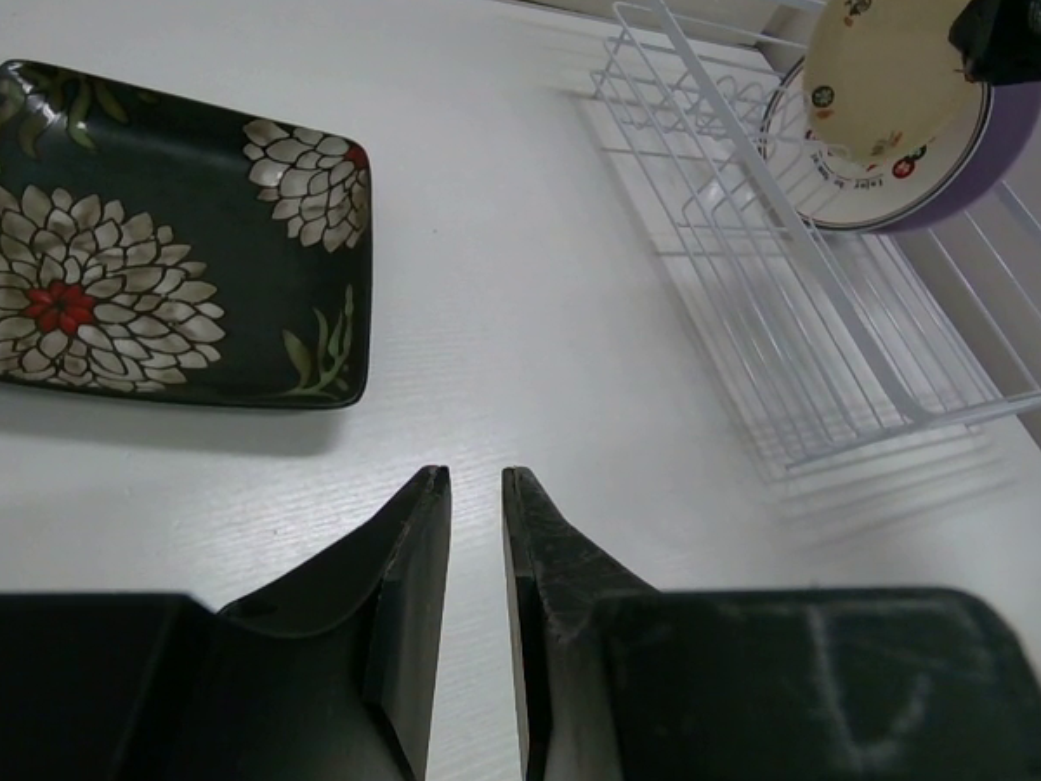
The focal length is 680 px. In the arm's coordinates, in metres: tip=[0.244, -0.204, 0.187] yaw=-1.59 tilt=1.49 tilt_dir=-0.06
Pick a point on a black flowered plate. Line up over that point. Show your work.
Black flowered plate: at (144, 245)
Going straight down, the gripper lands at: (325, 662)
Offset right in the image ≈ -0.119 m
Offset up in the image ≈ 0.186 m
Image right, in the arm's axes = (cos(yaw), sin(yaw)) = (cos(-1.59), sin(-1.59)) = (-0.019, -1.000)
Image up, in the arm's axes = (-sin(yaw), cos(yaw)) = (1.000, -0.019)
Move = offset right × image right + offset up × image up = -0.119 × (-0.019, -1.000) + 0.186 × (1.000, -0.019) = (0.188, 0.115) m
Target = tip + move = (0.244, -0.204) + (0.188, 0.115) = (0.432, -0.089) m
Length of the move = √(0.188² + 0.115²) = 0.220 m
Lined up before the move (within 0.02 m)? 0.220 ≥ 0.02, so no
